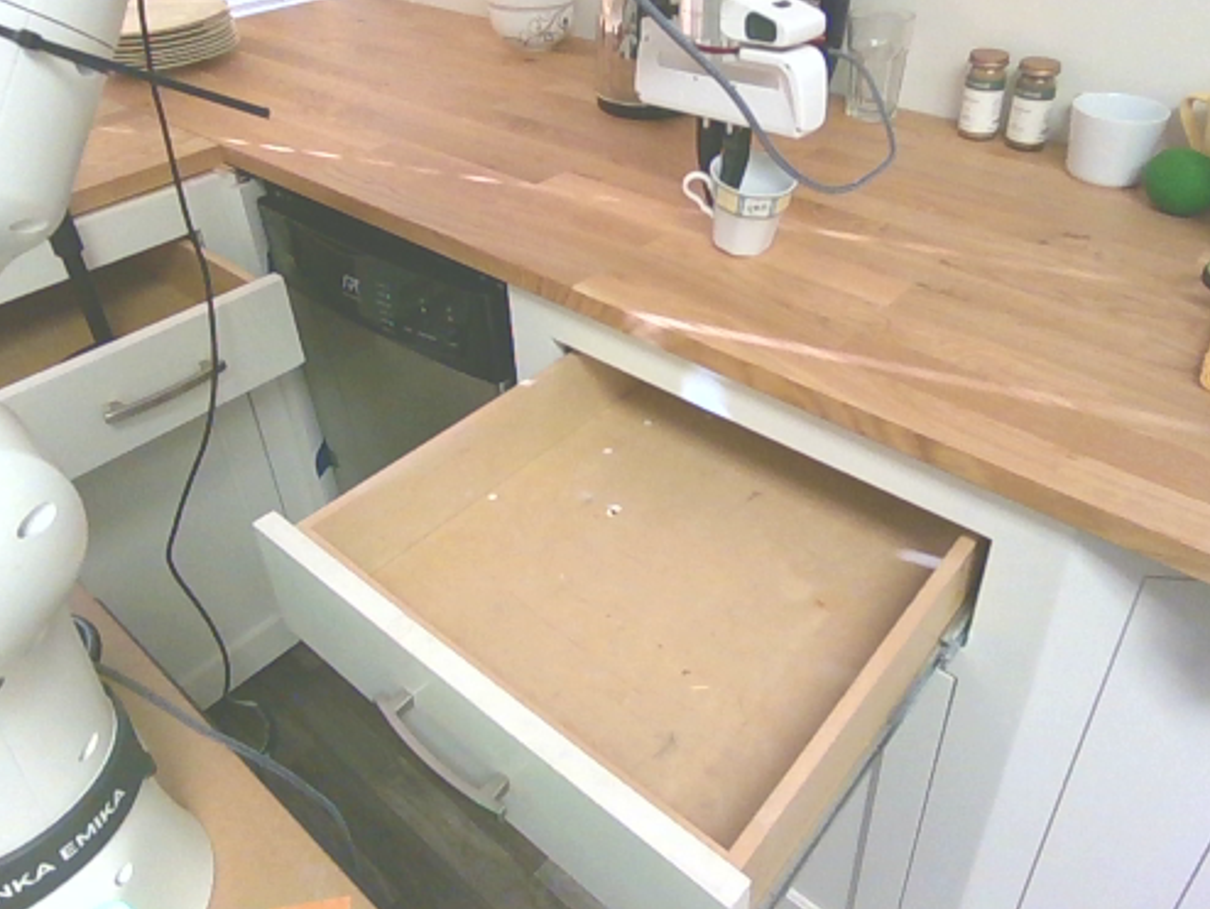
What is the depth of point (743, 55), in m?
0.835
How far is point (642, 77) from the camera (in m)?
0.936
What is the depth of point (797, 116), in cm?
83.0
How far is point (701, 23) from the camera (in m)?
0.833
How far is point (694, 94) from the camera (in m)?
0.900
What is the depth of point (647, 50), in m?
0.919
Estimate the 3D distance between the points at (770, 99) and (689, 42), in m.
0.100
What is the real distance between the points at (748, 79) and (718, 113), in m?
0.047
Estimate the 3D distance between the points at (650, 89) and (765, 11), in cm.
16.3
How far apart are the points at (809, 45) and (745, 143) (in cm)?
11.5
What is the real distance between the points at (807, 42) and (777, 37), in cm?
4.3
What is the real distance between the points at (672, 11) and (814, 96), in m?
0.170
